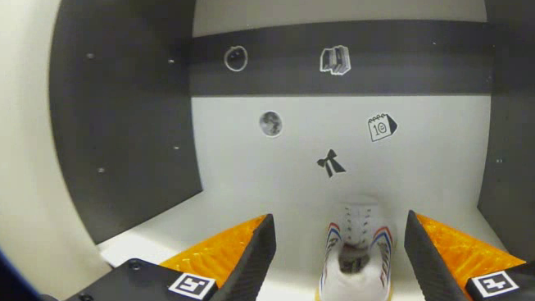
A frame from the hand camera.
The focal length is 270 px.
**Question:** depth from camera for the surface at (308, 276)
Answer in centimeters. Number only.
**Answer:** 25.7

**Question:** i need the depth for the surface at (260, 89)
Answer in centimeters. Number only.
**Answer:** 39.6

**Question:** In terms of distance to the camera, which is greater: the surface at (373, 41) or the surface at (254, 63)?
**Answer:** surface at (254, 63)

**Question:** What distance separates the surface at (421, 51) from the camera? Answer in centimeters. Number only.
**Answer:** 28.4

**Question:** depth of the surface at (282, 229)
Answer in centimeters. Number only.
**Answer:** 37.4

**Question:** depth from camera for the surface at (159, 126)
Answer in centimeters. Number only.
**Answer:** 39.5

